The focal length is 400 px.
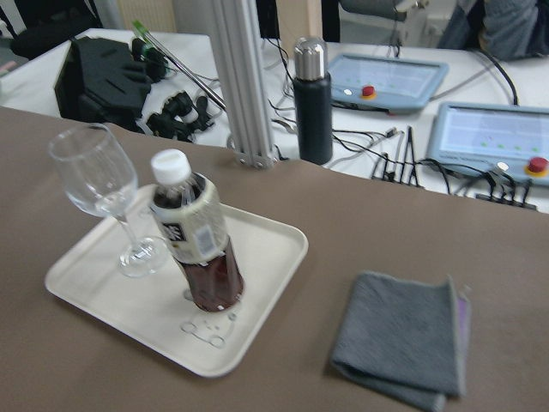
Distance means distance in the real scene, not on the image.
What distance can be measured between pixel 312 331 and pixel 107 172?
28.2cm

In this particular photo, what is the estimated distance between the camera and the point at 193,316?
47.5 cm

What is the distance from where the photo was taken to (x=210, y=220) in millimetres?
380

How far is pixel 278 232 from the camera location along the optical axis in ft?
1.807

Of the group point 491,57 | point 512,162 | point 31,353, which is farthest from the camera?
point 491,57

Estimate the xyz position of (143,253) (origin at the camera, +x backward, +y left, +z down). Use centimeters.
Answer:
(-54.8, 18.2, 6.8)

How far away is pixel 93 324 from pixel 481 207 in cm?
52.5

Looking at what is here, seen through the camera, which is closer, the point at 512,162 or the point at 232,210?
the point at 232,210

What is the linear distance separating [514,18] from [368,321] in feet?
3.019

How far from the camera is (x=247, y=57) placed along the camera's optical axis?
52.7 centimetres

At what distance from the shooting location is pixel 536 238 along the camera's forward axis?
492 millimetres

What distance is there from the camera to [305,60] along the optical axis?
0.663 meters

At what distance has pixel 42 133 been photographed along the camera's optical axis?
0.842 meters

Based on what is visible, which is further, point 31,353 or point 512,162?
point 512,162

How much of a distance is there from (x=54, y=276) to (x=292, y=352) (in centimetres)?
34.2

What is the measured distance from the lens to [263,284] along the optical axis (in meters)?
0.495

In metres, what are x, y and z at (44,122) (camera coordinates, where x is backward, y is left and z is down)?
(-0.876, 0.512, -0.182)

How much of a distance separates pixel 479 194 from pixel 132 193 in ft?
1.812

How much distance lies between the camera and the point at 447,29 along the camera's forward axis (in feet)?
4.279

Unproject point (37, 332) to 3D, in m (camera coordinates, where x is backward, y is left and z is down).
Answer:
(-0.486, 0.293, 0.157)

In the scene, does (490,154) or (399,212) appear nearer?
(399,212)

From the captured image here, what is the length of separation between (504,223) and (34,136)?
34.86 inches

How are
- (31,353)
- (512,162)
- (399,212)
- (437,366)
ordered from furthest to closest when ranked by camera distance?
(512,162)
(399,212)
(31,353)
(437,366)
